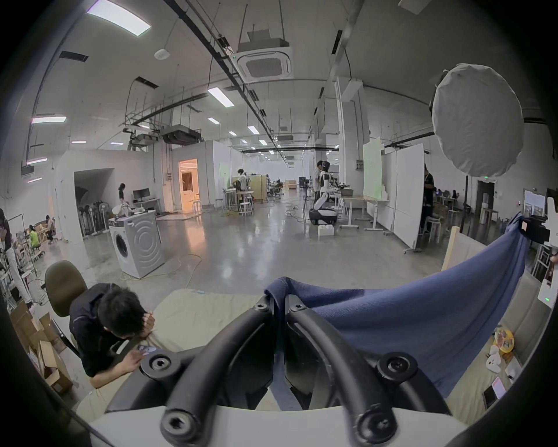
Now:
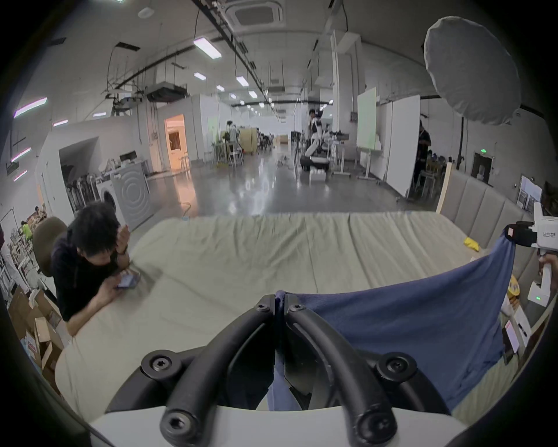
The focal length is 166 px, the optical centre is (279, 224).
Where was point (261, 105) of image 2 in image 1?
[270, 151]
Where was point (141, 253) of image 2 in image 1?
[160, 325]
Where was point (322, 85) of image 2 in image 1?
[328, 132]
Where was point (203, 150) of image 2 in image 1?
[215, 196]
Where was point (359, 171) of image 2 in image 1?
[367, 221]
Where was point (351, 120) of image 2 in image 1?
[357, 169]
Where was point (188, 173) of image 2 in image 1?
[199, 218]
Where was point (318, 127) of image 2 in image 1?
[325, 181]
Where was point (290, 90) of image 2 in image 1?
[298, 137]
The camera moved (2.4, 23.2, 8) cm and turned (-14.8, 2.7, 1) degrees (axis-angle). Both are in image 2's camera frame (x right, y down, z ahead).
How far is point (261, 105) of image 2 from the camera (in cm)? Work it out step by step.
In image 1: (270, 151)
Lens distortion: too large to triangulate
Estimated depth ≈ 552.7 cm
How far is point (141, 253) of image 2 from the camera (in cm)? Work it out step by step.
In image 1: (160, 325)
Lens distortion: too large to triangulate
Estimated depth ≈ 61.7 cm
